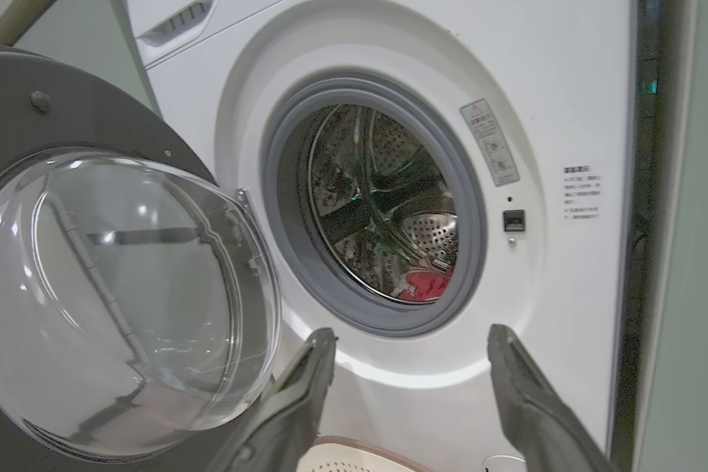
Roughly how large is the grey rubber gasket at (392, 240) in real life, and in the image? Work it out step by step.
Real size ≈ 32.9 cm
Opposite edges: (313, 80), (436, 328)
Size in pixels = √((436 - 313)² + (328 - 80)²) = 277 px
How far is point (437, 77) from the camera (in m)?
0.35
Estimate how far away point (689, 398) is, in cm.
37.2
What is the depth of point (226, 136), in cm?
50.5
